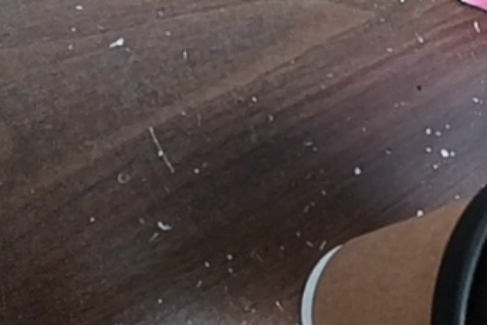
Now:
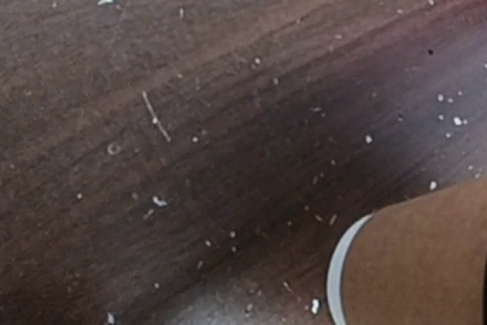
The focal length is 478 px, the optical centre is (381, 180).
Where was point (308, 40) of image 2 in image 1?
[302, 79]
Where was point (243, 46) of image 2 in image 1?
[241, 85]
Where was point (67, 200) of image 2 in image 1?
[81, 223]
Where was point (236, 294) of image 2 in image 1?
[232, 311]
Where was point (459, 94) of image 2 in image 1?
[447, 127]
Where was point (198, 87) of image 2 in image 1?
[199, 123]
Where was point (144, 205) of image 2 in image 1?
[150, 228]
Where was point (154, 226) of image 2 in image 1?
[158, 248]
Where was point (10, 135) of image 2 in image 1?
[31, 163]
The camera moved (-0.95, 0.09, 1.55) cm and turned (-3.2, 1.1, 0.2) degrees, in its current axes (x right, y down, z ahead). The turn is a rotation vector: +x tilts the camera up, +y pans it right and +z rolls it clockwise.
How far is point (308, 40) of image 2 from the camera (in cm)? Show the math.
Same point in image 1: (302, 79)
Lens distortion: too large to triangulate
Depth ≈ 18.6 cm
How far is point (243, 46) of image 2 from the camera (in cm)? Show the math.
Same point in image 1: (241, 85)
Lens distortion: too large to triangulate
Depth ≈ 16.6 cm
